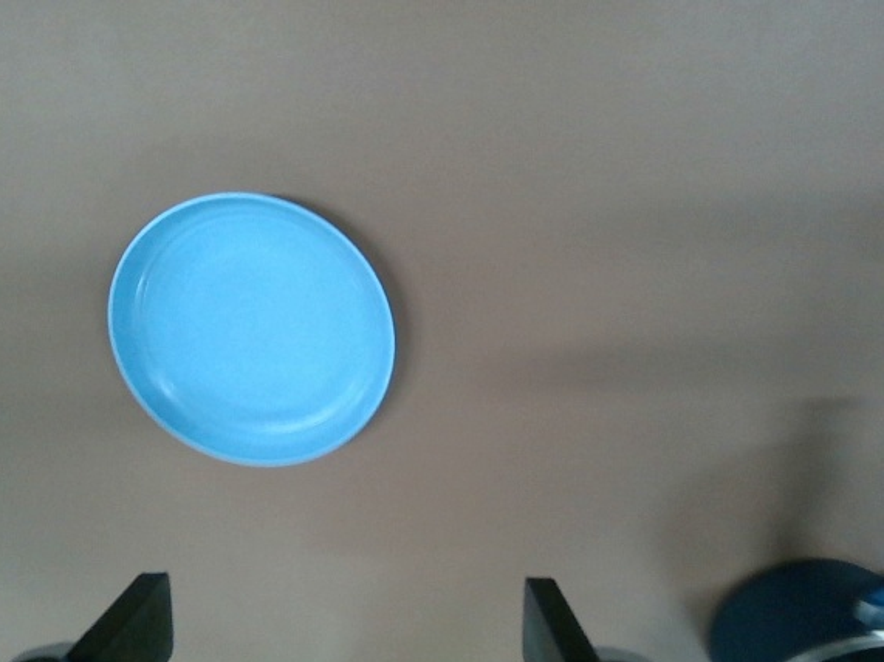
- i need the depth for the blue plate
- 43.2 cm
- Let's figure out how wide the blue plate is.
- 20.0 cm
